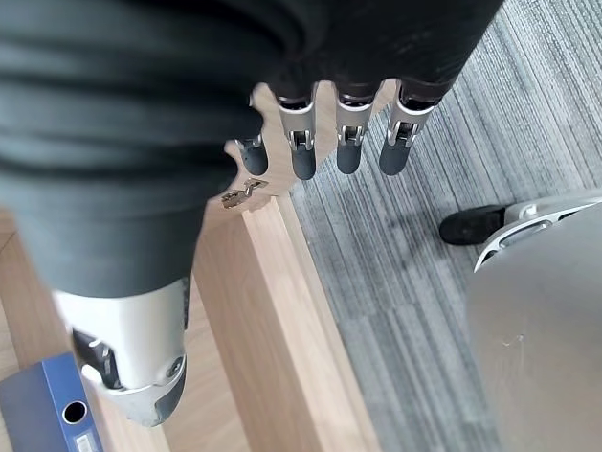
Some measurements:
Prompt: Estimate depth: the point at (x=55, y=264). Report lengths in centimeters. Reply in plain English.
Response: From the viewpoint of this photo, the point at (x=55, y=264) is 5.8 centimeters away.

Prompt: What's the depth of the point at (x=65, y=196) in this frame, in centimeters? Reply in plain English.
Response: In camera coordinates, the point at (x=65, y=196) has a depth of 5.1 centimeters.

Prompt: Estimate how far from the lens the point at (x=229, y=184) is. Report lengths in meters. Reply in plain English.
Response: The point at (x=229, y=184) sits 0.073 meters from the camera.

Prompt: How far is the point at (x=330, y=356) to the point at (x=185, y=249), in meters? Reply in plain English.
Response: The point at (x=185, y=249) lies at a distance from the point at (x=330, y=356) of about 0.624 meters.

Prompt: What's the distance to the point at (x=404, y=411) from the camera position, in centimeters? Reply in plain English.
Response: The point at (x=404, y=411) is at a depth of 61.9 centimeters.

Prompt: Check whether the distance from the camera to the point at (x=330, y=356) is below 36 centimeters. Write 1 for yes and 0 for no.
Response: 0

